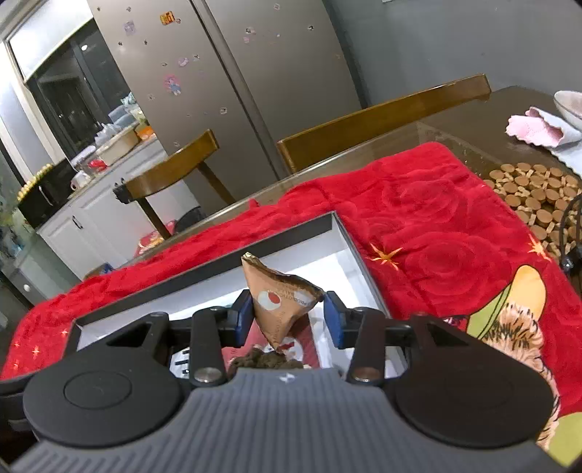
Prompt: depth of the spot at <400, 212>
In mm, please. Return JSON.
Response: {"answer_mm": 228}

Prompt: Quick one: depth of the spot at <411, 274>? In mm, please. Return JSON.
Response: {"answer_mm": 183}

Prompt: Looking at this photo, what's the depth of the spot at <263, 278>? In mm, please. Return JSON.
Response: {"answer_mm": 137}

